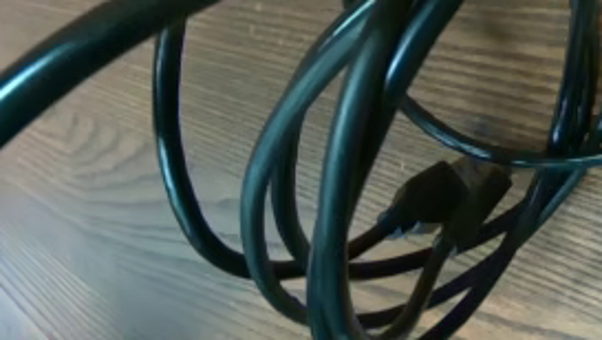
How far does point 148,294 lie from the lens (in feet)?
1.47

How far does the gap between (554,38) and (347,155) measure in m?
0.12

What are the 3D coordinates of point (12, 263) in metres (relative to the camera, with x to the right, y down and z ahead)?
(-0.243, 0.080, 0.671)

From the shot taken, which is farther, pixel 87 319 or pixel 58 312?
pixel 58 312

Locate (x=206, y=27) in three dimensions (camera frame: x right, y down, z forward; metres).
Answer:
(-0.042, -0.065, 0.340)

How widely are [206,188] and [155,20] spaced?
0.30m

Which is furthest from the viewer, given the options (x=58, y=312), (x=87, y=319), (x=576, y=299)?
(x=58, y=312)

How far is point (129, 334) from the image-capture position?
48.7 cm

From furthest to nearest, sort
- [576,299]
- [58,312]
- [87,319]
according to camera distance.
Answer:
[58,312]
[87,319]
[576,299]

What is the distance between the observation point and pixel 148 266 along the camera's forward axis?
1.447ft

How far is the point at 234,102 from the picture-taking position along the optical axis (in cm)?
33.2

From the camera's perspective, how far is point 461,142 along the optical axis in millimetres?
220

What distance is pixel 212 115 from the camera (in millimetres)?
350

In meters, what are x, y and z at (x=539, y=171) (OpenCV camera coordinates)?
(0.068, 0.000, 0.198)

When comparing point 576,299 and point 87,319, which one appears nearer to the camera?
point 576,299

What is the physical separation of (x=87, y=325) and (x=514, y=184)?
1.352ft

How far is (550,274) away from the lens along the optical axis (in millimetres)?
208

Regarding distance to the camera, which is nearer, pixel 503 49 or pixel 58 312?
pixel 503 49

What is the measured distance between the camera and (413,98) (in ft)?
0.79

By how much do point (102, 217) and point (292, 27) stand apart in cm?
24.6

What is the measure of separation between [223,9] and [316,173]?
0.09 metres

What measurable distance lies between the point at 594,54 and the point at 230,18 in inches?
7.12

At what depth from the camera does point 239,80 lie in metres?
0.33
